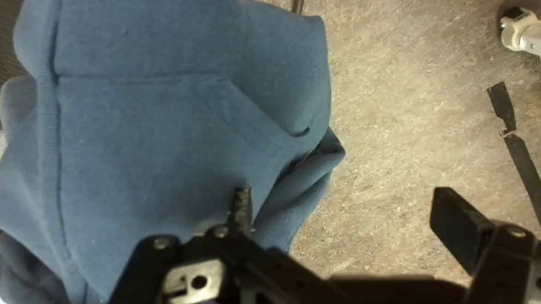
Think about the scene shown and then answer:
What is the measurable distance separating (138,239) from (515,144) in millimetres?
1252

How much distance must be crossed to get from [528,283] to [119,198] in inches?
5.81

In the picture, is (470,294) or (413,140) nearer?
(470,294)

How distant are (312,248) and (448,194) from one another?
4.191 ft

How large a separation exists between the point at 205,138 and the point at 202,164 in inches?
0.49

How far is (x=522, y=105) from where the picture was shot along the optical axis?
1.026 meters

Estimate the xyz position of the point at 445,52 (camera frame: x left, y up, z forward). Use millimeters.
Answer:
(-511, 290, 992)

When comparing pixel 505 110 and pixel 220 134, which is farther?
pixel 505 110

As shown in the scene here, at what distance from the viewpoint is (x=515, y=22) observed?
2.860 ft

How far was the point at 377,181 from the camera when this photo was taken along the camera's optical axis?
1199mm

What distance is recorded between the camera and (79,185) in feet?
0.481

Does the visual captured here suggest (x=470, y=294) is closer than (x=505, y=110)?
Yes

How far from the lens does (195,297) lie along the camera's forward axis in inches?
4.49

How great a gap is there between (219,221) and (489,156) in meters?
1.198

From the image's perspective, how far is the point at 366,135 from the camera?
44.63 inches

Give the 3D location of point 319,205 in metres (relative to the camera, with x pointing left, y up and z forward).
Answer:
(-0.185, -0.200, 1.275)

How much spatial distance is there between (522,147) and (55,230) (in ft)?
4.249

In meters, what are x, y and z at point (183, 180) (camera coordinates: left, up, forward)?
(0.040, -0.013, 0.159)

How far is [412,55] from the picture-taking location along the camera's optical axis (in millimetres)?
1007

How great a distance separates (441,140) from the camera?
110.5cm

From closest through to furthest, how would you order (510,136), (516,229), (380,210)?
(516,229) → (510,136) → (380,210)

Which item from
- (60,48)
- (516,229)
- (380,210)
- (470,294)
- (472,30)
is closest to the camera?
(470,294)

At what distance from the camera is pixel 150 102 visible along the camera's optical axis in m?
0.150
